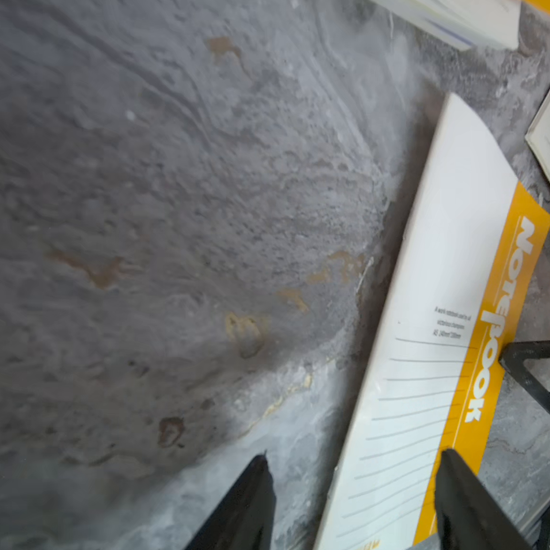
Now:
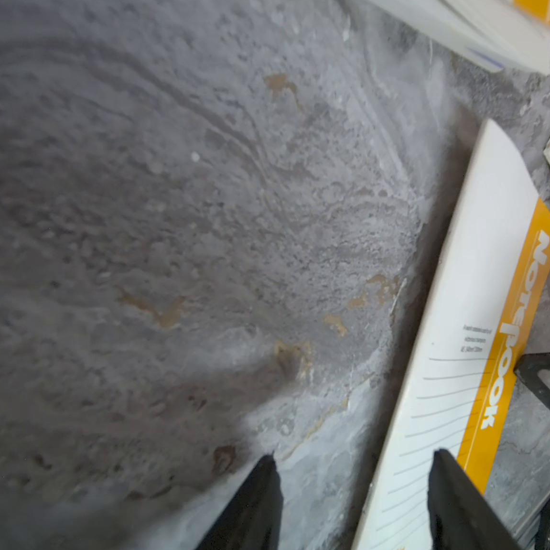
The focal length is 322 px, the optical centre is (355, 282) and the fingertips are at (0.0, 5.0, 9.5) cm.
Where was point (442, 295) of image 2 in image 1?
[408, 274]
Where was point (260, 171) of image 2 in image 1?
[203, 135]
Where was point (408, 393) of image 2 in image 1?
[373, 374]
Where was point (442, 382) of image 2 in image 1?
[413, 366]
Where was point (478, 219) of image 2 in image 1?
[448, 198]
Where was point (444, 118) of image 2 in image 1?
[409, 95]
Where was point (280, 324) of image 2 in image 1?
[231, 294]
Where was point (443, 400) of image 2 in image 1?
[415, 385]
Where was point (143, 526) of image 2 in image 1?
[81, 494]
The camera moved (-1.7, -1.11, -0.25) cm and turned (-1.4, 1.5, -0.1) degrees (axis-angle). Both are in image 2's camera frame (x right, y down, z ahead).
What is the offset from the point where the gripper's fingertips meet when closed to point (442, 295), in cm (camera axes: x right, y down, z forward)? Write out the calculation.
Same point in image 1: (408, 274)
Lens distortion: small
With the camera's turn undone = (408, 274) rotated by (1.4, -1.5, 0.1) degrees = (399, 266)
Disparity in x = 399 - 442 = -43 px
Pixels from centre = 399 - 355 = 44 px
Depth = (focal length * move right - pixels from centre * move ahead) / disparity = (322 * (-1.7) - 44 * (-0.25)) / (-43) = (-547.4 - (-11)) / (-43) = -536.4 / (-43) = 12.5 cm
Right of the camera = (x - centre x) * depth / focal length = (442 - 355) * 12.5 / 322 = 3.4 cm
Down from the camera = (y - centre y) * depth / focal length = (295 - 282) * 12.5 / 322 = 0.5 cm
Offset = (right, down, depth) - fingertips = (3.4, 0.5, 12.5) - (0.0, 5.0, 9.5) = (3.4, -4.5, 3.0) cm
Would the fingertips close on that exact spot? no
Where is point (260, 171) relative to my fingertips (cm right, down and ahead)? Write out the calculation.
Same point in image 1: (203, 135)
Lens distortion: small
With the camera's turn undone = (203, 135) rotated by (1.4, -1.5, 0.1) degrees = (191, 123)
Disparity in x = 191 - 260 = -69 px
Pixels from centre = 191 - 355 = -164 px
Depth = (focal length * move right - pixels from centre * move ahead) / disparity = (322 * (-1.7) - (-164) * (-0.25)) / (-69) = (-547.4 - 41) / (-69) = -588.4 / (-69) = 8.5 cm
Right of the camera = (x - centre x) * depth / focal length = (260 - 355) * 8.5 / 322 = -2.5 cm
Down from the camera = (y - centre y) * depth / focal length = (171 - 282) * 8.5 / 322 = -2.9 cm
Offset = (right, down, depth) - fingertips = (-2.5, -2.9, 8.5) - (0.0, 5.0, 9.5) = (-2.5, -7.9, -1.0) cm
Would the fingertips close on that exact spot? no
